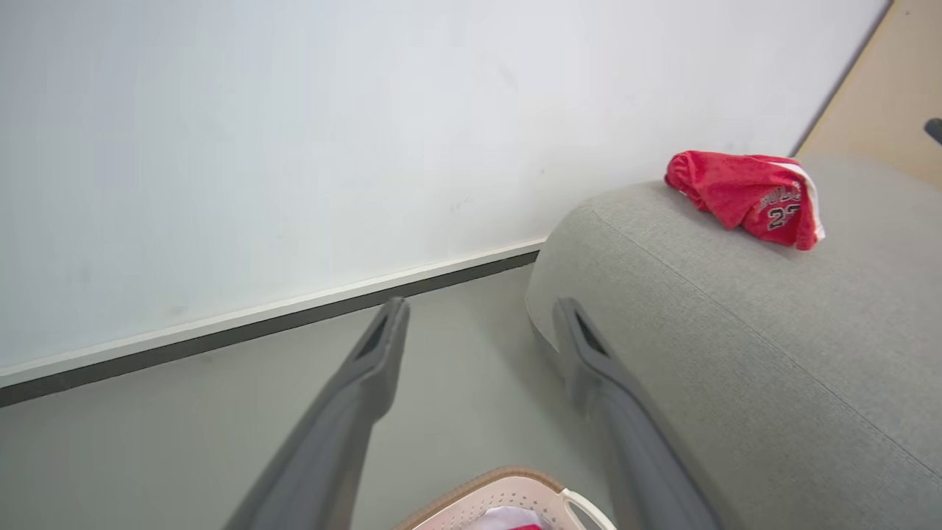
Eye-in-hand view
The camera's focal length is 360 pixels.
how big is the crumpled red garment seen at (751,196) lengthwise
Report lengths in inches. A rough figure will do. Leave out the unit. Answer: 7
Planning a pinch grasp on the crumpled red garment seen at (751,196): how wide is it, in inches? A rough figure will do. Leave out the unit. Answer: 3
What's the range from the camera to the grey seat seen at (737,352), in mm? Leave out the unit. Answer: 367
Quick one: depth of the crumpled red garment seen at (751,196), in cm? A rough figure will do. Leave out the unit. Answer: 41
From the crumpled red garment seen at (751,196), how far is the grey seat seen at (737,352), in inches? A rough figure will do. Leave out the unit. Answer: 7
